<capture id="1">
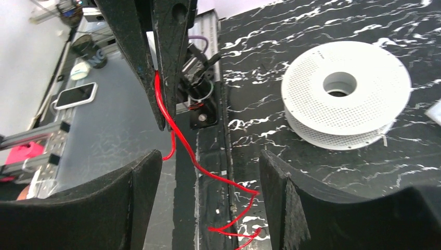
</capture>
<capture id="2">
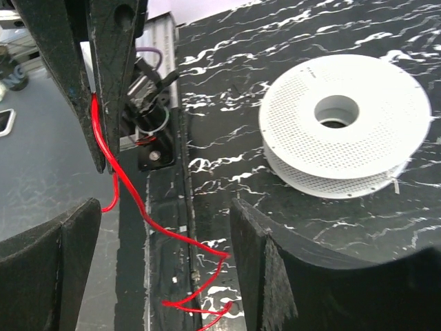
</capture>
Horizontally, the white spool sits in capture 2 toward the right.
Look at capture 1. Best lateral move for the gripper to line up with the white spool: right.
